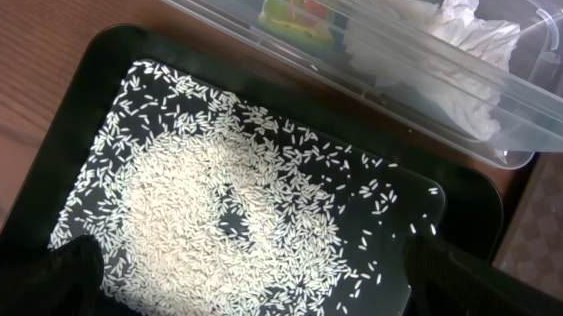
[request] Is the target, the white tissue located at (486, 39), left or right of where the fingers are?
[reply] Right.
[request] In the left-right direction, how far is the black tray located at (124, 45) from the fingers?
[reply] Left: 3.3 in.
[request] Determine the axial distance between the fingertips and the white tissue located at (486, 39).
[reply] Approx. 5.4 in.
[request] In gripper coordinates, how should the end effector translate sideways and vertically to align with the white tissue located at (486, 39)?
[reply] Right: 5.8 in / up: 1.5 in.
